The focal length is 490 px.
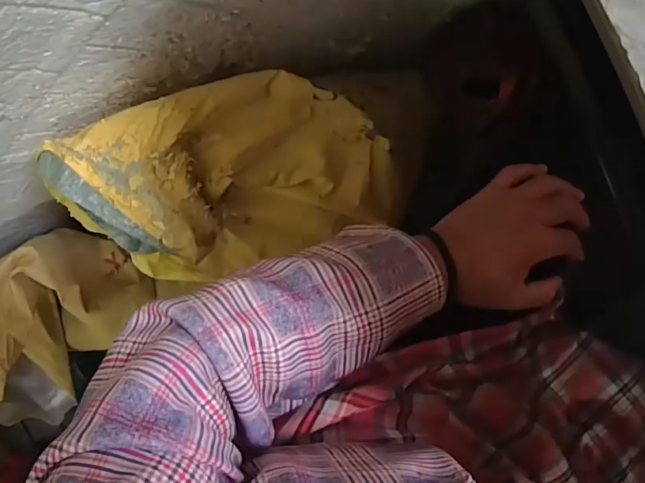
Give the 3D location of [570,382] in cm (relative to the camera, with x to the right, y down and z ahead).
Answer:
(24.3, 14.9, 43.1)

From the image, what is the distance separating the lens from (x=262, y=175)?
0.597m

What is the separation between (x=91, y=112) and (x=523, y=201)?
466mm

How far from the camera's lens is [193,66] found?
524 millimetres

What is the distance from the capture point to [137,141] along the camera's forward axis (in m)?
0.440

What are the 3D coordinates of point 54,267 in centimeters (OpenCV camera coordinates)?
(-41.4, 4.4, 65.6)

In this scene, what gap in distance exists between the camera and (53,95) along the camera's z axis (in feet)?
1.352

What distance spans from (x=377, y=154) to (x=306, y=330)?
1.321 feet

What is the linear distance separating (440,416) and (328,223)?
13.90 inches

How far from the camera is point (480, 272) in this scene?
1.145 ft

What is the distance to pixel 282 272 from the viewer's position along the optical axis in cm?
30.0

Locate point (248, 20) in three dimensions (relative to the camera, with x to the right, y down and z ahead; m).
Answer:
(-0.089, -0.228, 0.474)

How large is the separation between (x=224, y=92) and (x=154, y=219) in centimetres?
14.9

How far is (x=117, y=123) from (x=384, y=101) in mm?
413

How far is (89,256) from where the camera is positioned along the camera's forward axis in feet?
2.487

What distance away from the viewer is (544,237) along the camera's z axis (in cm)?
34.9

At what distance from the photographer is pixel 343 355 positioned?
1.014 ft
